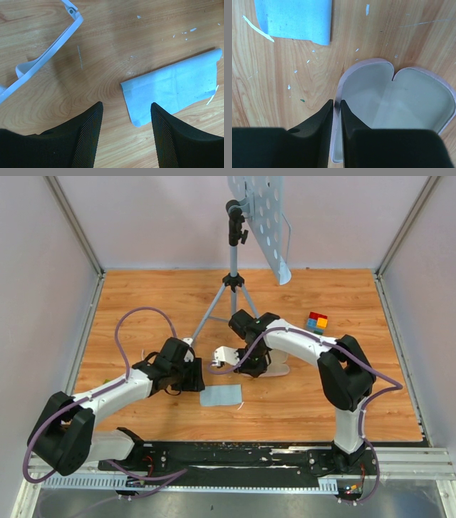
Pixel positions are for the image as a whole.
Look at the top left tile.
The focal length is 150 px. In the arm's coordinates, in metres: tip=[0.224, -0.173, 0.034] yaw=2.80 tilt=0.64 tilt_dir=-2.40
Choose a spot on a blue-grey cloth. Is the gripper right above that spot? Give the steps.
Blue-grey cloth: at (175, 87)
Where the gripper would land: (118, 94)
Error right in the picture ≈ 0.076 m
Error up in the picture ≈ 0.002 m
Picture right, in the arm's axes = (cos(yaw), sin(yaw)) = (cos(2.80), sin(2.80)) = (-0.942, 0.335)
Picture up, in the arm's axes = (-sin(yaw), cos(yaw)) = (-0.335, -0.942)
Move = error right * picture right + error up * picture up = 0.076 * (-0.942, 0.335) + 0.002 * (-0.335, -0.942) = (-0.072, 0.024) m
Target = tip + move = (0.224, -0.173) + (-0.072, 0.024) = (0.152, -0.149) m
Length of the move = sqrt((-0.072)^2 + 0.024^2) = 0.076 m
Lined up (within 0.02 m)? 0.076 >= 0.02, so no
